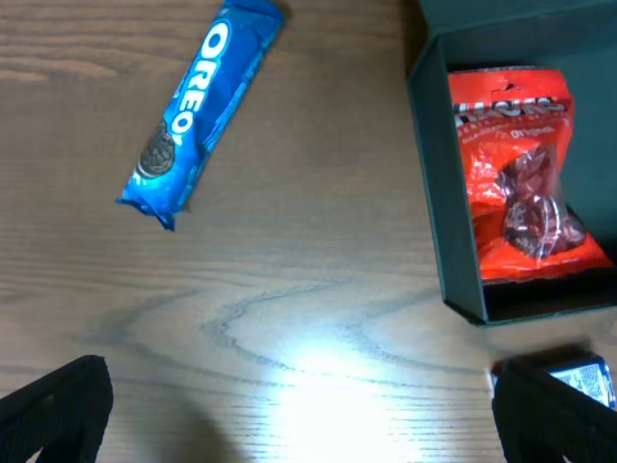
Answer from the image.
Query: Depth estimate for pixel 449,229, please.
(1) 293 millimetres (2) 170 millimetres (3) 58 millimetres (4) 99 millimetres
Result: 1
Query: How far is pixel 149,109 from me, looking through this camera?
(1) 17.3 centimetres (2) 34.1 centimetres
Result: 2
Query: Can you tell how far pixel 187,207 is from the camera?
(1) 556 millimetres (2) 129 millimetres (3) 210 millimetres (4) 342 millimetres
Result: 4
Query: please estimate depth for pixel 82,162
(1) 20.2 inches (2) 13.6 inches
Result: 2
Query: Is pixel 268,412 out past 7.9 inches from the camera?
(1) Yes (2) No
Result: 1
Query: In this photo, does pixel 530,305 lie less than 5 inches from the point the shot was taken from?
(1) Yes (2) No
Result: 2
